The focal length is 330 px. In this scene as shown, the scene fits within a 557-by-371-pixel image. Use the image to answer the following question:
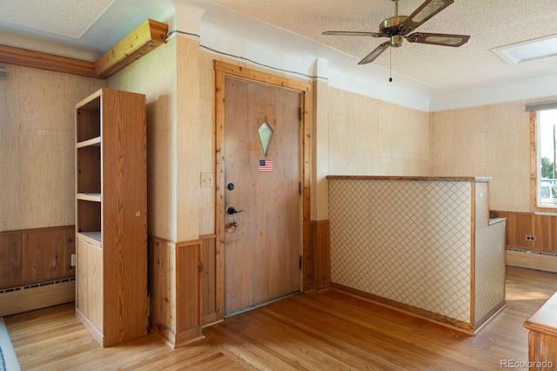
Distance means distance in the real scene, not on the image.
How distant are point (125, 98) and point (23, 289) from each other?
214 centimetres

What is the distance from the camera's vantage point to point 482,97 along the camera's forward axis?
5.26 metres

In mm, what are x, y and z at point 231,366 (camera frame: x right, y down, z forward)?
(-328, 1251, 2318)

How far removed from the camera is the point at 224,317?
3.07 metres

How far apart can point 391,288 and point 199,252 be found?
1.96 m

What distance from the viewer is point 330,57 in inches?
151

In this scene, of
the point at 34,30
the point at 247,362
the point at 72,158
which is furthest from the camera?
the point at 72,158

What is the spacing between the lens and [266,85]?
3408 millimetres

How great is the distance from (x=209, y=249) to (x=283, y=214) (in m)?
0.94

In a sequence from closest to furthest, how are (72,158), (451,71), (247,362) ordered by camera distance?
(247,362)
(72,158)
(451,71)

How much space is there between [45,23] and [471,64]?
14.6ft

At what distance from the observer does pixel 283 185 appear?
3.57 metres

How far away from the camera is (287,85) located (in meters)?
3.56

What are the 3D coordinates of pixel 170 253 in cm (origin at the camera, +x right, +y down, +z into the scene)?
(-86, 54, 265)

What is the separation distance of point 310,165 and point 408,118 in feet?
8.24

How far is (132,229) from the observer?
2.71m

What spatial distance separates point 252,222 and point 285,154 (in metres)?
0.82

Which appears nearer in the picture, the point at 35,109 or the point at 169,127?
the point at 169,127

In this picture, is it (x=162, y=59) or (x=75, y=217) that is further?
(x=75, y=217)

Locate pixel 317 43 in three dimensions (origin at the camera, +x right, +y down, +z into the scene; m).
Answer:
(0.39, -1.43, 3.39)

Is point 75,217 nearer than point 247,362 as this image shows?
No

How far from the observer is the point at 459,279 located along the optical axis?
289 centimetres

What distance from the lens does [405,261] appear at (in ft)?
10.8
